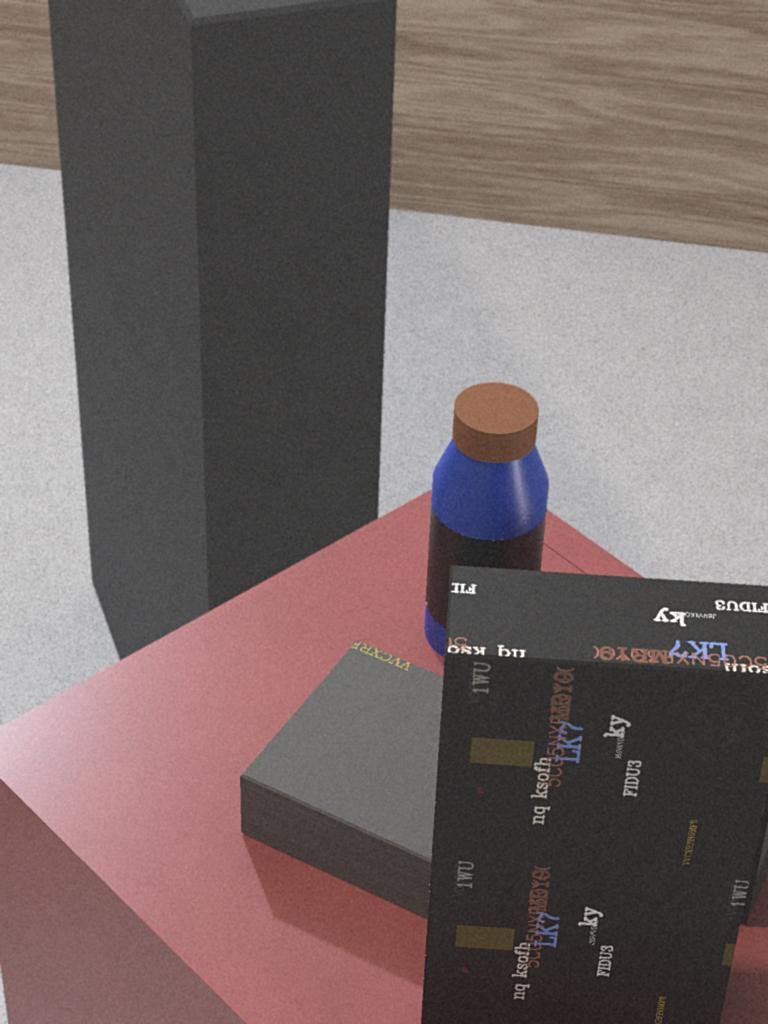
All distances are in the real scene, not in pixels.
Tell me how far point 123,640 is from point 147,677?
172.2cm

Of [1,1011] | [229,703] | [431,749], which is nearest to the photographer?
[431,749]

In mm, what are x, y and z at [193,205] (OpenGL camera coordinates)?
(-149, 239, -1712)

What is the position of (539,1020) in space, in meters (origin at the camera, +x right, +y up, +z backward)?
(0.049, -0.159, -0.686)

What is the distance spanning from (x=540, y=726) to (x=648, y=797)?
0.041 metres

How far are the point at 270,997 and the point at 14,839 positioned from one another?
0.440ft

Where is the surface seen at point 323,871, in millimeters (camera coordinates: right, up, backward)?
(-21, -123, -749)

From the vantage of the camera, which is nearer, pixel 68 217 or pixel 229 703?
pixel 229 703

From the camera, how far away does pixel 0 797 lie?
2.574ft

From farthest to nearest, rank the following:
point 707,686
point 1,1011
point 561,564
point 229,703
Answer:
point 1,1011 > point 561,564 > point 229,703 > point 707,686

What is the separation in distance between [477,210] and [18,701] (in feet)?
3.917

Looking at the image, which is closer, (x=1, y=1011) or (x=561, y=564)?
(x=561, y=564)

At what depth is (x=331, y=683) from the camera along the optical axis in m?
0.776

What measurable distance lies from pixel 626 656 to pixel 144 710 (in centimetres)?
26.7

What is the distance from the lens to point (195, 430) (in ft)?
6.156

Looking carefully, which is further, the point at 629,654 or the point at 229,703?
the point at 229,703

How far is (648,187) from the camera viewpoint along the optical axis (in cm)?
326.2

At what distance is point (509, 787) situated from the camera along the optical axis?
0.619 m

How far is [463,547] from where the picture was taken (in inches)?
31.15

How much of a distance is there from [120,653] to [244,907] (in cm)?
185.1

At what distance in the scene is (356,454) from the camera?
1.918 meters

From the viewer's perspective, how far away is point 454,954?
668mm

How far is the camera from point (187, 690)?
2.669 feet
